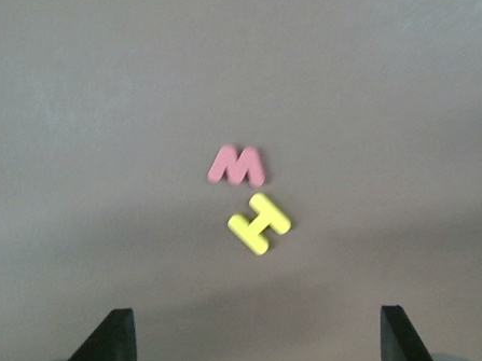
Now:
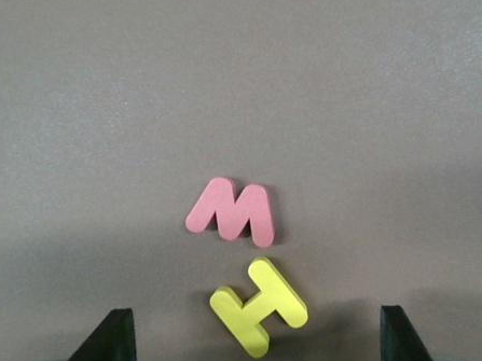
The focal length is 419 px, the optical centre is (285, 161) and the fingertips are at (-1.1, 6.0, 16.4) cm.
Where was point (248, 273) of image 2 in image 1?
[250, 204]
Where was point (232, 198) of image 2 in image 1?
[235, 157]
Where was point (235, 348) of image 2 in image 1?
[245, 253]
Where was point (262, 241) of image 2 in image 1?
[257, 183]
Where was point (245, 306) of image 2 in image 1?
[250, 224]
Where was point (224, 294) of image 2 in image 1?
[236, 219]
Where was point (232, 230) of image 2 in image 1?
[237, 178]
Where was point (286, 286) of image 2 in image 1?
[274, 209]
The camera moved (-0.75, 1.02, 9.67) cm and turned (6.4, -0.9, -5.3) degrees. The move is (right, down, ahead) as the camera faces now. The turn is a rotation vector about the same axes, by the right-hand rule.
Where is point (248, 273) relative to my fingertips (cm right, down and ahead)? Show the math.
Match in image 1: (250, 204)
Lens distortion: small
Without the rotation = (250, 204) rotated by (-6.4, 0.9, 5.3) degrees = (250, 249)
Parallax in y = 249 - 273 = -24 px
Pixels from centre = 249 - 161 = 88 px
Depth = (focal length × move down - pixels from centre × move ahead) / parallax = (419 × 1.02 - 88 × 9.67) / (-24) = (427.38 - 850.96) / (-24) = -423.58 / (-24) = 17.6 cm
Right of the camera = (x - centre x) × depth / focal length = (248 - 285) × 17.6 / 419 = -1.6 cm
Down from the camera = (y - centre y) × depth / focal length = (273 - 161) × 17.6 / 419 = 4.7 cm
Offset = (right, down, depth) - fingertips = (-1.6, 4.7, 17.6) - (-1.1, 6.0, 16.4) = (-0.5, -1.3, 1.2) cm
Would closing now pinch that exact spot? maybe
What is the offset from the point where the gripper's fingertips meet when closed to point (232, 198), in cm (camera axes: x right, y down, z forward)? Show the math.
Match in image 1: (235, 157)
Lens distortion: small
Without the rotation = (235, 157) rotated by (-6.4, 0.9, 5.3) degrees = (240, 200)
Parallax in x = 240 - 232 = 8 px, too small to triangulate
Depth ≈ 16.6 cm
Right of the camera = (x - centre x) × depth / focal length = (232 - 285) × 16.6 / 419 = -2.1 cm
Down from the camera = (y - centre y) × depth / focal length = (198 - 161) × 16.6 / 419 = 1.5 cm
Offset = (right, down, depth) - fingertips = (-2.1, 1.5, 16.6) - (-1.1, 6.0, 16.4) = (-1.0, -4.5, 0.2) cm
Would closing now pinch that exact spot? no
